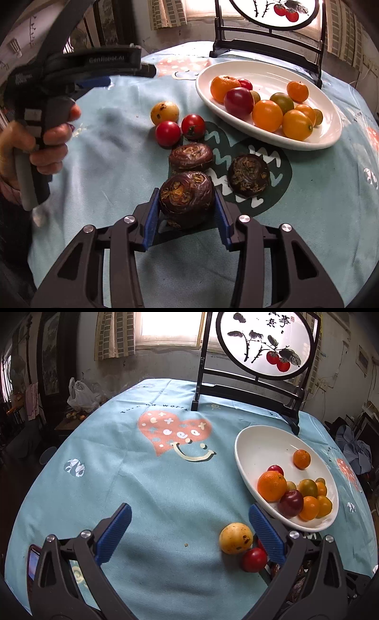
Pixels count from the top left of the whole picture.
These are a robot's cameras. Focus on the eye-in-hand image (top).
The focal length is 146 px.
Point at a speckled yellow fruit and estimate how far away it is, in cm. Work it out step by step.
Location: (164, 113)
Endpoints: (150, 115), (179, 109)
Apparent span = √((179 - 150)² + (115 - 109)²) = 30 px
Physical span ≈ 3.9 cm
Depth = focal length × physical span / apparent span = 146 × 3.9 / 30 = 19.0 cm
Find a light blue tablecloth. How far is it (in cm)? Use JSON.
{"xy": [106, 166], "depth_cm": 16.9}
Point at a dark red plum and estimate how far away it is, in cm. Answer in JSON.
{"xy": [238, 103], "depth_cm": 15.6}
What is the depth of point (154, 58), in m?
0.39
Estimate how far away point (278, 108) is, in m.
0.14
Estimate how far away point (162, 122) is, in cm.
18.2
